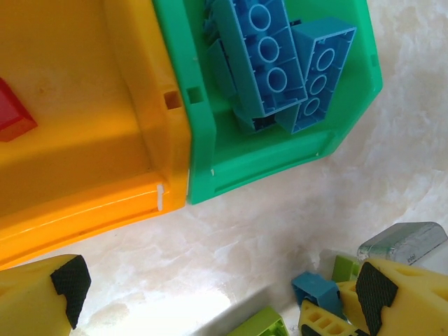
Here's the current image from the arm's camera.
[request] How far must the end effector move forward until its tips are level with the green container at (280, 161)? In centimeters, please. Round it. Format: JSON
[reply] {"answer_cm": 10}
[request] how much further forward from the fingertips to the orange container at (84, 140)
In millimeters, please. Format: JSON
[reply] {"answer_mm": 94}
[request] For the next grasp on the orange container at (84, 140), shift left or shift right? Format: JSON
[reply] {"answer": "left"}
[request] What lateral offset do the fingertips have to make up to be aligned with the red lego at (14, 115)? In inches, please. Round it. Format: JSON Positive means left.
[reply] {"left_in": 4}
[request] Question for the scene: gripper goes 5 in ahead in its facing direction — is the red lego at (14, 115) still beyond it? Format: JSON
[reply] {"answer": false}
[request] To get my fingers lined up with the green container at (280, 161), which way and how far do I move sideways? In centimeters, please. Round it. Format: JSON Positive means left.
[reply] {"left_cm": -4}
